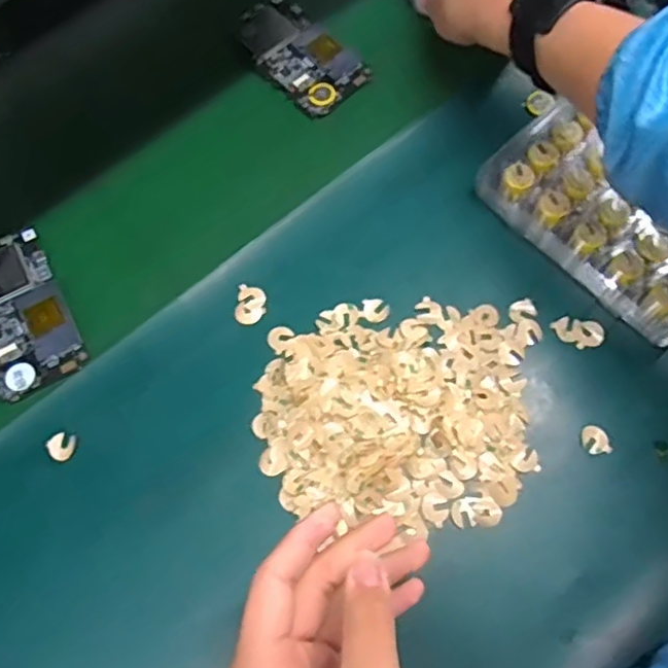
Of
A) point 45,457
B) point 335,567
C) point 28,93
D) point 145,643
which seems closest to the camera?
point 335,567

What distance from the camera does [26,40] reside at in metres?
0.73

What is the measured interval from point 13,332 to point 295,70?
299 mm

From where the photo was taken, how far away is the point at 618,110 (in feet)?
1.13

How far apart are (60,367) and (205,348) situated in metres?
0.10

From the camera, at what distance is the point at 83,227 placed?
497mm

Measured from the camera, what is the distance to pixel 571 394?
0.43m

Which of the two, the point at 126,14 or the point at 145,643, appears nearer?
the point at 145,643

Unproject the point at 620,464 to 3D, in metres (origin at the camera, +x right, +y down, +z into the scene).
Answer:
(0.180, 0.083, 0.410)

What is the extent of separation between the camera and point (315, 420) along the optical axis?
1.360 feet

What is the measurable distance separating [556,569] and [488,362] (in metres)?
0.14

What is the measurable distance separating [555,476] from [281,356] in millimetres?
192

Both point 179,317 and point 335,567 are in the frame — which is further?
point 179,317

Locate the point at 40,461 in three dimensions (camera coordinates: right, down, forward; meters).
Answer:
(-0.191, 0.083, 0.422)

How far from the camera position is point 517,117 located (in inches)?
20.08

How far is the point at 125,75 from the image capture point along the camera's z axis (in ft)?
2.60

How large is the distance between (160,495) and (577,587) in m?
0.26

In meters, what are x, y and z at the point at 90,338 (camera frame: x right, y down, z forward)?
(-0.172, 0.003, 0.462)

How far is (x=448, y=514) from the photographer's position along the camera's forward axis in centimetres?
40.1

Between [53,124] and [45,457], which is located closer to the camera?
[45,457]

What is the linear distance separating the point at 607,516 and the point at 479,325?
145 mm

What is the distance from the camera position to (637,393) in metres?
0.43

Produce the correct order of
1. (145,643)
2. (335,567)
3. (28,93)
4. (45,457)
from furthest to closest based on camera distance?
(28,93) → (45,457) → (145,643) → (335,567)
